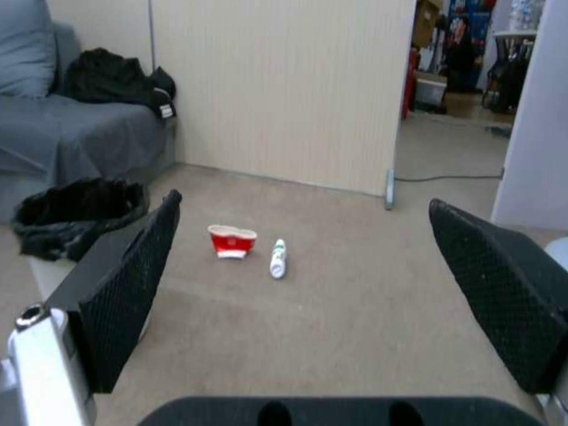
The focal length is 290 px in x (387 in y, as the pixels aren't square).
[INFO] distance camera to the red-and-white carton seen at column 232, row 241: 0.97 m.
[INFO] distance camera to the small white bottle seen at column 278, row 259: 0.91 m.
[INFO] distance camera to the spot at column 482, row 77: 5.60 m.
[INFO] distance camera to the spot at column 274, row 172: 1.60 m.
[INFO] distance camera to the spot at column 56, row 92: 1.50 m.
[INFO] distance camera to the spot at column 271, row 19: 1.40 m.
